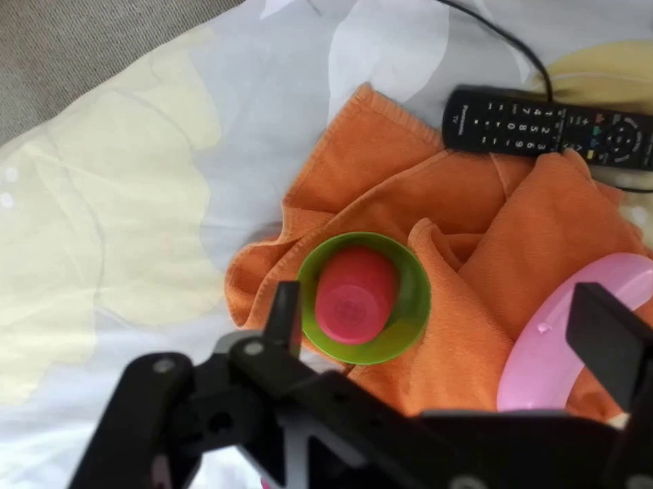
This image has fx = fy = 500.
The remote @ x=556, y=128 lies at roughly 44.0cm from the camera.
Straight-line distance, the green bowl @ x=411, y=327 to the orange cloth @ x=486, y=223: 12.0cm.
The distance separating the pink banana-shaped toy @ x=546, y=333 and the remote @ x=556, y=128 is roughly 18.8cm.
The green bowl @ x=411, y=327 and the pink banana-shaped toy @ x=546, y=333 differ in depth, and the closer of them is the pink banana-shaped toy.
The camera is separated from the spot at x=39, y=216 by 45.3cm.
